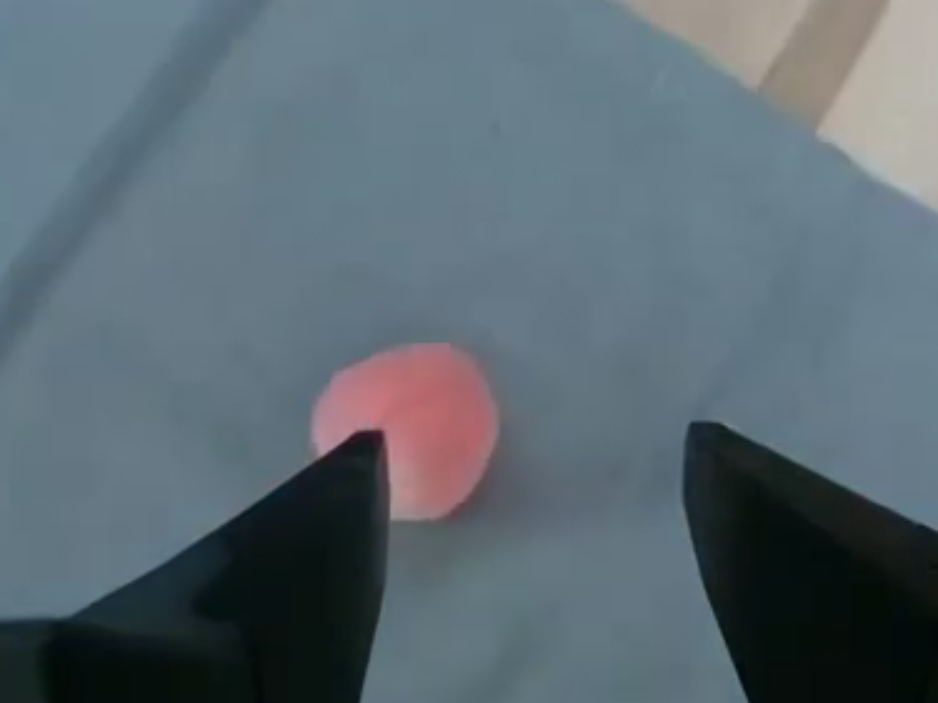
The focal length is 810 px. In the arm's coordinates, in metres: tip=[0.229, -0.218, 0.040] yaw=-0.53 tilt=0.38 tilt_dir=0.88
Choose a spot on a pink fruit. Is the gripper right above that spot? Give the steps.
Pink fruit: pixel (413, 396)
Going straight down, the gripper lands at: (493, 423)
Gap right in the image: about -0.016 m
Gap up in the image: about 0.006 m
Image right, in the arm's axes = (cos(yaw), sin(yaw)) = (cos(-0.53), sin(-0.53)) = (0.863, -0.506)
Image up, in the arm's axes = (-sin(yaw), cos(yaw)) = (0.506, 0.863)
Move = gap right * image right + gap up * image up = -0.016 * (0.863, -0.506) + 0.006 * (0.506, 0.863) = (-0.011, 0.013) m
New position = tip + move = (0.229, -0.218) + (-0.011, 0.013) = (0.218, -0.205) m
Distance to move = sqrt((-0.011)^2 + 0.013^2) = 0.017 m
Lined up (within 0.02 m)? 0.017 < 0.02, so yes
